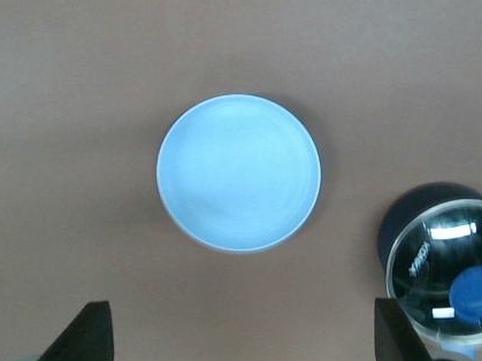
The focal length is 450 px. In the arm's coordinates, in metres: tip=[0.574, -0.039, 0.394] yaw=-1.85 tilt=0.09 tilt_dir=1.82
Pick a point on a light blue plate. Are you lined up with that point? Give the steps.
Light blue plate: pixel (238, 160)
Where the gripper would land: (287, 142)
Error right in the image ≈ -0.061 m
Error up in the image ≈ -0.023 m
Image right, in the arm's axes = (cos(yaw), sin(yaw)) = (cos(-1.85), sin(-1.85)) = (-0.276, -0.961)
Image up, in the arm's axes = (-sin(yaw), cos(yaw)) = (0.961, -0.276)
Move = error right × image right + error up × image up = -0.061 × (-0.276, -0.961) + (-0.023) × (0.961, -0.276) = (-0.005, 0.065) m
Target = tip + move = (0.574, -0.039) + (-0.005, 0.065) = (0.569, 0.026) m
Length of the move = √((-0.005)² + 0.065²) = 0.065 m
Lined up (within 0.02 m)? 0.065 ≥ 0.02, so no
